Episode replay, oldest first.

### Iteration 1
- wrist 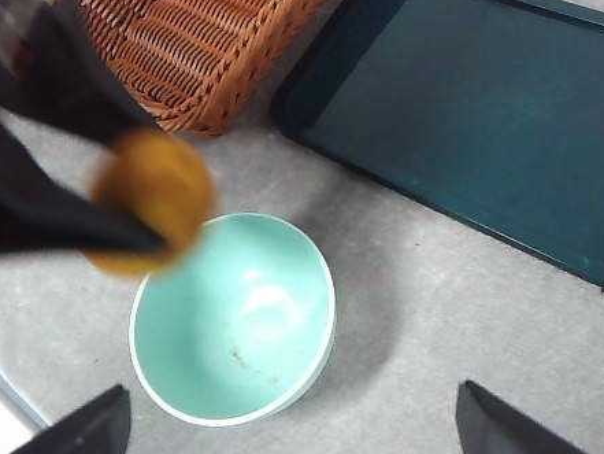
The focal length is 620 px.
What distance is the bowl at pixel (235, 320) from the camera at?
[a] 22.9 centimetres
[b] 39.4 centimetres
b
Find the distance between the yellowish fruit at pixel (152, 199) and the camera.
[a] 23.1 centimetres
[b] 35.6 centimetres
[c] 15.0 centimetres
a
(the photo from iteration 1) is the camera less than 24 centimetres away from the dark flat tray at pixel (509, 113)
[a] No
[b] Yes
a
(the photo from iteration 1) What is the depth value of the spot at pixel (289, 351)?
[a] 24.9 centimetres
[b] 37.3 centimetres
b

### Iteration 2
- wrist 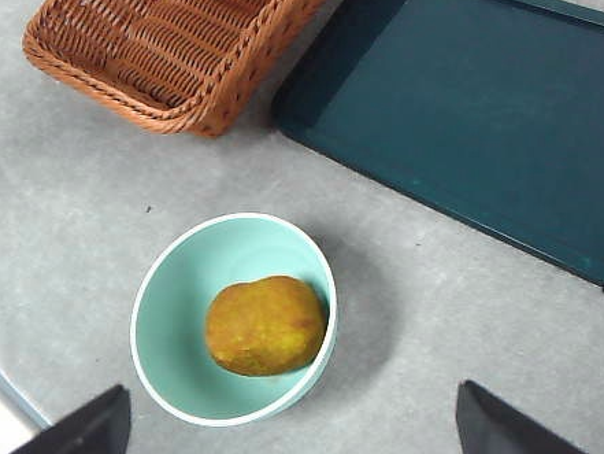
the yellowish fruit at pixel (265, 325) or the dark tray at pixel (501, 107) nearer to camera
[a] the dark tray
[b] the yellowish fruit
b
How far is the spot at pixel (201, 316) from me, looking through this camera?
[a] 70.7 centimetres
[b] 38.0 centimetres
b
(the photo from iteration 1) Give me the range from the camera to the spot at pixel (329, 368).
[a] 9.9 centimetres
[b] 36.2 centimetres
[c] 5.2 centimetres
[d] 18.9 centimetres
b
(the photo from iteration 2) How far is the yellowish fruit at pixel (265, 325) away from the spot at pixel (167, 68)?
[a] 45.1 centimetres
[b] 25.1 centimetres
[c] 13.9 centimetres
b

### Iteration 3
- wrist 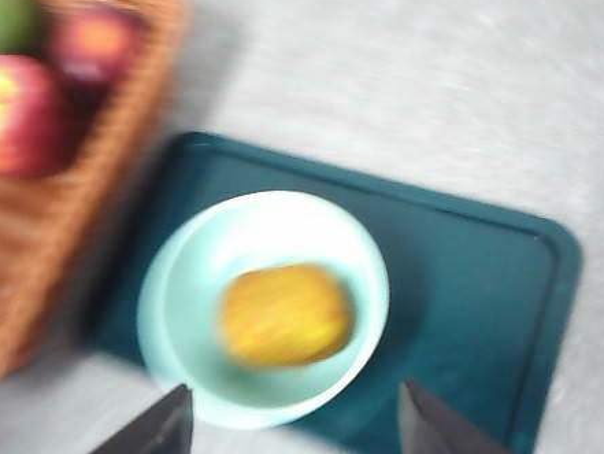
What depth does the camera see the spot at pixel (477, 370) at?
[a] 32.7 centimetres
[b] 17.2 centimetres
a
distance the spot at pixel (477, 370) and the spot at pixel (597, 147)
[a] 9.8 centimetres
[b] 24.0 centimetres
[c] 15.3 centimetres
c

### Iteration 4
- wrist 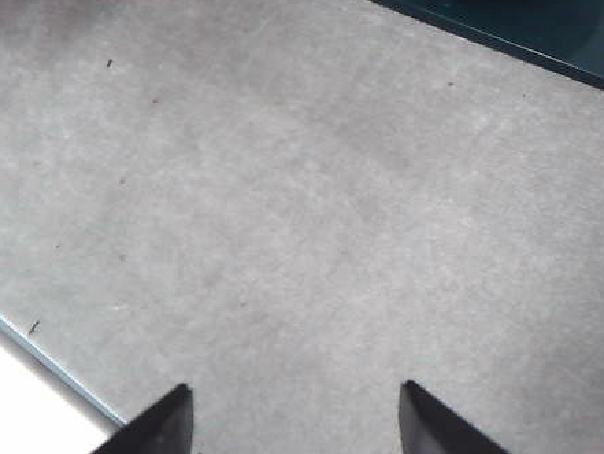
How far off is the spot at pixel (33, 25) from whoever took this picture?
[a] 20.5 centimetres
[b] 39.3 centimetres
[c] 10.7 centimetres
b
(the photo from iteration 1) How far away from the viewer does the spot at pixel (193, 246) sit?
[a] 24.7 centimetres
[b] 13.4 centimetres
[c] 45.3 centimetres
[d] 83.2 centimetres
a
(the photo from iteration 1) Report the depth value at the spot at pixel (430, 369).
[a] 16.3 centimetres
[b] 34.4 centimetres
b
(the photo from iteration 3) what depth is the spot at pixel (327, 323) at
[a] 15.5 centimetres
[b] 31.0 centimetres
b
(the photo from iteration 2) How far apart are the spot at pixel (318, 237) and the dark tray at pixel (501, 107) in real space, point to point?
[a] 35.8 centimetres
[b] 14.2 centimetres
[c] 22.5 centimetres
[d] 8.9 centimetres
b
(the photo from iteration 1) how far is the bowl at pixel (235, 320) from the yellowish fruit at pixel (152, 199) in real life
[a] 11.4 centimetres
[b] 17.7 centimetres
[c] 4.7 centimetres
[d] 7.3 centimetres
b
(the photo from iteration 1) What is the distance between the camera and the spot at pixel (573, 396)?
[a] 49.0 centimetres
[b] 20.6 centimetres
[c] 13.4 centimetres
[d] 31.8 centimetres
d
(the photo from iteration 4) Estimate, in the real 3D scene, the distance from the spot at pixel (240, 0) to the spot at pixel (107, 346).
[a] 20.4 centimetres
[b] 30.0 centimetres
a
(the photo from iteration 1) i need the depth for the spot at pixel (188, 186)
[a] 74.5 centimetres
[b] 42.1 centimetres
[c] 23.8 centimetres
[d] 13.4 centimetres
c
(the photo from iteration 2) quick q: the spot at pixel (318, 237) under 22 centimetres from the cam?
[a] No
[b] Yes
a
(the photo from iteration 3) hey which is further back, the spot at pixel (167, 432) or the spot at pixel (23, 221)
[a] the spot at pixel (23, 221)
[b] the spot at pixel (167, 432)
a
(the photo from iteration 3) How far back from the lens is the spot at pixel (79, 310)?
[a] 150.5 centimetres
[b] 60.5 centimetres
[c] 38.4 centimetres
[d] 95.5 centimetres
c
